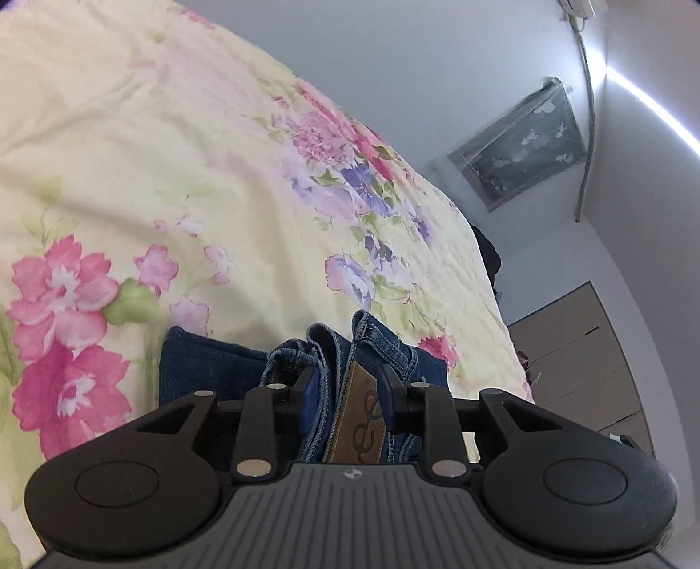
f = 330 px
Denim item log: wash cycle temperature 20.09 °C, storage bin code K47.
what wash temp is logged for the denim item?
The logged wash cycle temperature is 20.09 °C.
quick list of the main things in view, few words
Black gripper, folded denim, bedspread, walls, light strip
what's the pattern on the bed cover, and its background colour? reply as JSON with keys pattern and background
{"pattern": "floral", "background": "cream"}
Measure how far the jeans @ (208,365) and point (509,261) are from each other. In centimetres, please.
339 cm
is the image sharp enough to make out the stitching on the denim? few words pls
Yes, stitching is visible
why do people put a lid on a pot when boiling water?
A lid traps heat and steam, so the water boils faster and uses less energy.
